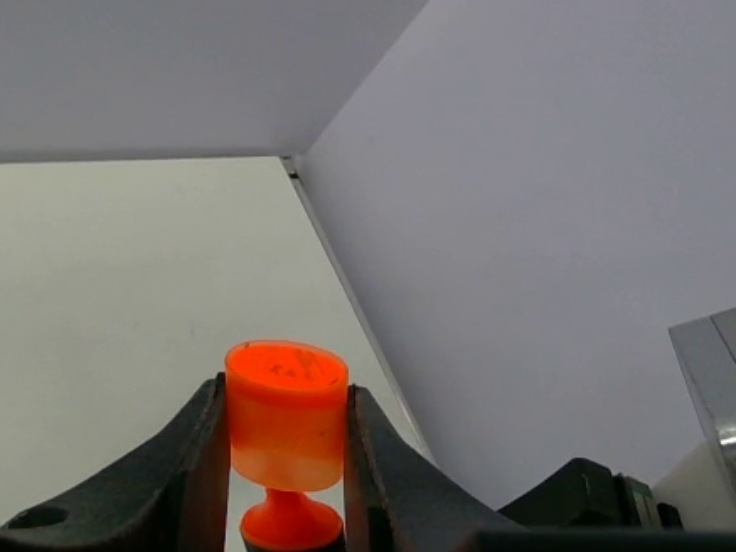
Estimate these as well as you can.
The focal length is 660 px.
Does pixel (x=558, y=187) or the bright orange cap at (x=283, y=418) sit farther from the camera? Tell me briefly.
Answer: Pixel (x=558, y=187) is further.
Between the bright orange cap at (x=283, y=418) and pixel (x=618, y=456), how far is it? Tell me briefly.
Answer: Looks like 0.589 m.
How far does pixel (x=88, y=342) lie from the point of view of this shot? Tell me briefly.
Answer: Its depth is about 0.567 m.
I'd like the distance from the camera to pixel (x=726, y=271). Tell me briefly.
Answer: Close to 0.560 m.
